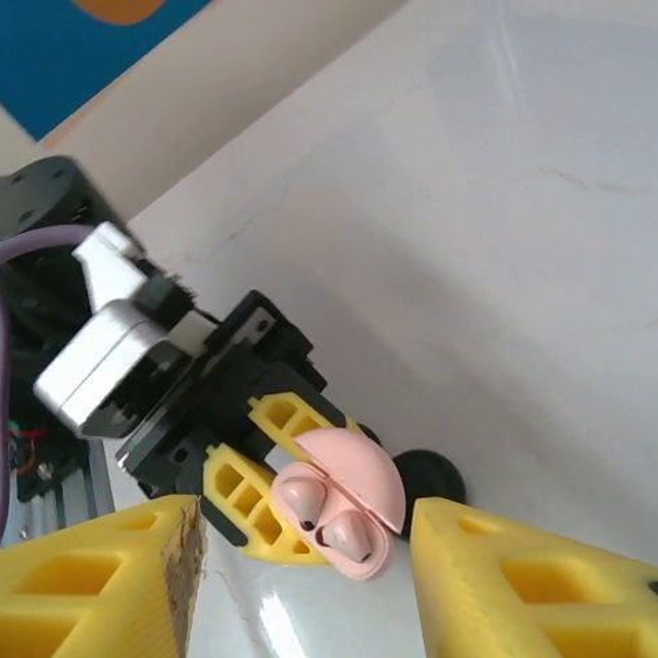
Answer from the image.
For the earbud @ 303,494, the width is 0.5 in.
